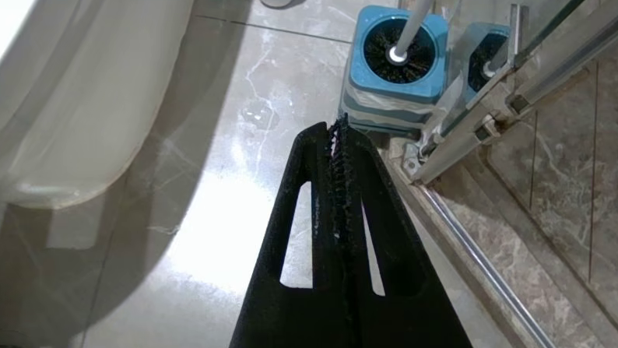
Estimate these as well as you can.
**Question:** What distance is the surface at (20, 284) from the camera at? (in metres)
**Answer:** 0.63 metres

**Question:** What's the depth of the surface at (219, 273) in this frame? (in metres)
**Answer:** 0.63 metres

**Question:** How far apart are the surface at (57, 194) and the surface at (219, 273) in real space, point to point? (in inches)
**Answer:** 9 inches

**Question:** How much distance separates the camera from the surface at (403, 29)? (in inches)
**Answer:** 20 inches

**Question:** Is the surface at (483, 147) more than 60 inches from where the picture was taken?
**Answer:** no

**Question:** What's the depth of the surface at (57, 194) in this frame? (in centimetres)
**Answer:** 59 centimetres

